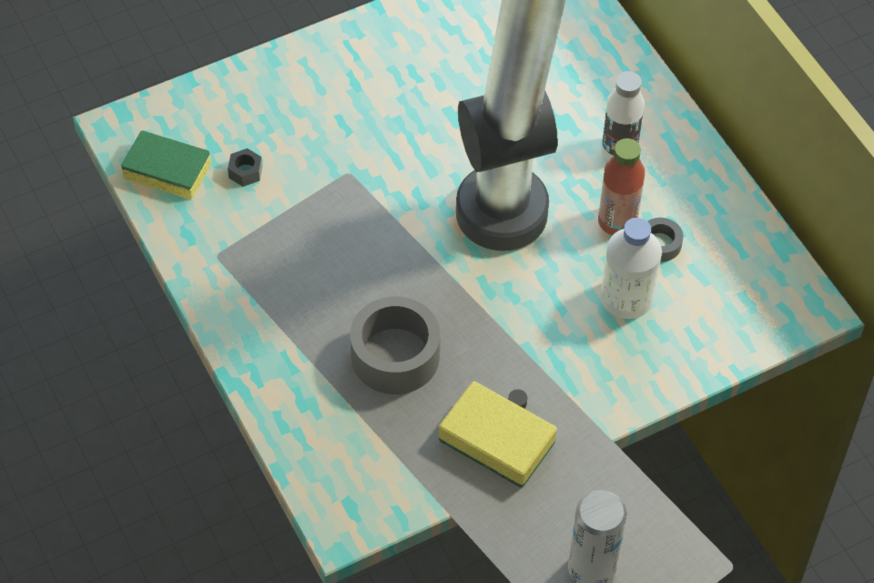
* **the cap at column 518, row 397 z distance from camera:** 2.37 m
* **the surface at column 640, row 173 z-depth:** 2.44 m
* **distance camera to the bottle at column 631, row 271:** 2.37 m
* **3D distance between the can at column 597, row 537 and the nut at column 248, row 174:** 0.68 m
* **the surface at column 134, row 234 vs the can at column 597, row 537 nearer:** the can at column 597, row 537
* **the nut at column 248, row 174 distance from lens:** 2.54 m
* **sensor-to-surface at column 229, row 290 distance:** 2.47 m
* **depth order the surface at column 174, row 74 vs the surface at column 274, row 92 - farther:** the surface at column 174, row 74
